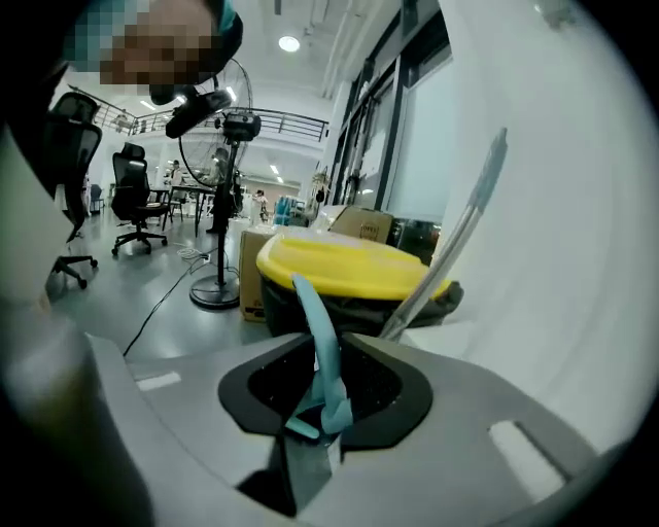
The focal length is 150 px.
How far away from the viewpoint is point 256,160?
172.82 inches

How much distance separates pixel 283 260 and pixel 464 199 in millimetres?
395

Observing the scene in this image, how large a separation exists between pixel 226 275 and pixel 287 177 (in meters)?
5.097

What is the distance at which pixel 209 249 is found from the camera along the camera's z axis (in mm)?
1626

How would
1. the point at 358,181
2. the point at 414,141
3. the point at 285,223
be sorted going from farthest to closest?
the point at 285,223
the point at 358,181
the point at 414,141

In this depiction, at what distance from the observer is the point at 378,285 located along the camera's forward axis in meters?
0.222

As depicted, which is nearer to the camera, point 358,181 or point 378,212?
point 378,212

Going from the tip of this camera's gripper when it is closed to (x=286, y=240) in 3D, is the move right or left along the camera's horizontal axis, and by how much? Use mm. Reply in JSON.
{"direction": "left", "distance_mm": 67}

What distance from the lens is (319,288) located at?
0.198m

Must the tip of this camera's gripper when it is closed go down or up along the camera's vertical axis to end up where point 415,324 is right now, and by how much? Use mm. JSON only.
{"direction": "down", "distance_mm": 49}

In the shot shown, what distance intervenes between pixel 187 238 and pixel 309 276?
103.48 inches

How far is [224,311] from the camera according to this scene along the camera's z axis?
2.539 ft

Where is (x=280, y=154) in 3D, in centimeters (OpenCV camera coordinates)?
(-159.5, -330.5, 436.2)

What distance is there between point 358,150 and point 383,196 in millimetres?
1083

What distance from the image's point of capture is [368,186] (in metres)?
1.579

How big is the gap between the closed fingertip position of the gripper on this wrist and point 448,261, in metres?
0.151

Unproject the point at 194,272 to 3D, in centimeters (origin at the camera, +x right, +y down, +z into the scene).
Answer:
(-111.2, 12.4, 102.9)

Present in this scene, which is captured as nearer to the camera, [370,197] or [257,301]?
[257,301]

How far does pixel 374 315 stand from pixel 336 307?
0.180 feet

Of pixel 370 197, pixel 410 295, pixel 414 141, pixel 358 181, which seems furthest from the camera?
pixel 358 181

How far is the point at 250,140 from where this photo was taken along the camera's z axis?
0.728m

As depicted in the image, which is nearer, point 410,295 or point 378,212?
point 410,295

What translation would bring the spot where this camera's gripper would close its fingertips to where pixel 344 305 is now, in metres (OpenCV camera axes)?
(0.026, 0.012, 0.097)

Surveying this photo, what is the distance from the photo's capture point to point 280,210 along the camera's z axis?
137.33 inches

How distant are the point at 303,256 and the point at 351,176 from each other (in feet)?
6.578

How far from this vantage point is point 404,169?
1.048 m

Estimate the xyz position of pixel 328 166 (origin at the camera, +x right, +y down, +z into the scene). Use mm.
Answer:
(-26, -2247, 3514)
